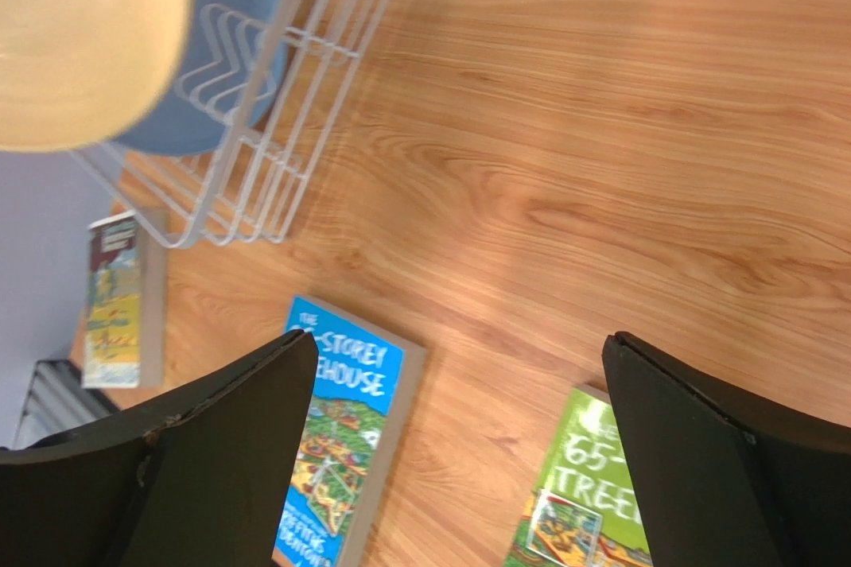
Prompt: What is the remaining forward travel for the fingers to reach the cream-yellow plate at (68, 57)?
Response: 14.9 centimetres

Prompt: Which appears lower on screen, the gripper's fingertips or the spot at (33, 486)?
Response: the spot at (33, 486)

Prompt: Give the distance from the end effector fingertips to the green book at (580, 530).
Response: 20.7 centimetres

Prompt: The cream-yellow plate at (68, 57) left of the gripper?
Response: yes

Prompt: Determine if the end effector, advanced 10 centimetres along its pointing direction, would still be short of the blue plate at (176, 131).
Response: yes

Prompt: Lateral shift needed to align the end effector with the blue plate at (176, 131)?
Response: left by 24.9 centimetres

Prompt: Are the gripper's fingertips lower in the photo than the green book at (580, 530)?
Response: no

